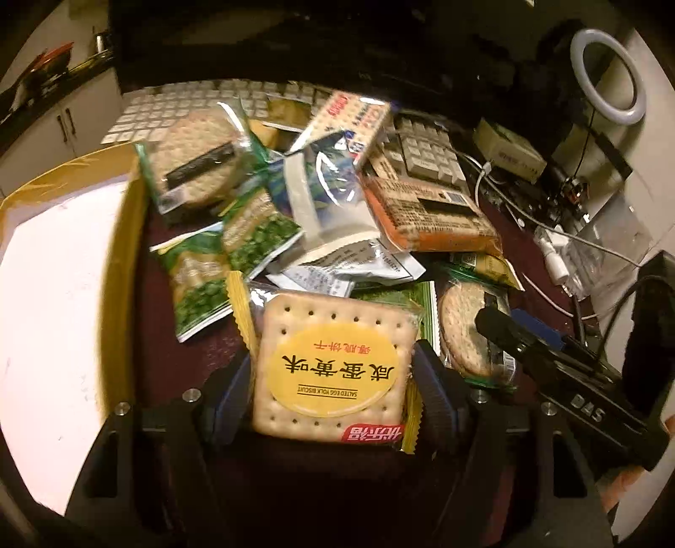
Tell me the distance between the camera and the spot at <141, 392>.
A. 17 cm
B. 10 cm
B. 10 cm
Tell me the distance between the camera and the spot at <407, 287>.
A. 7 cm
B. 16 cm
C. 11 cm
B. 16 cm
Tell me the distance between the camera and the spot at <145, 409>.
A. 13 cm
B. 6 cm
B. 6 cm
Tell me the distance between the camera and the spot at <432, 274>.
A. 18 cm
B. 12 cm
A. 18 cm
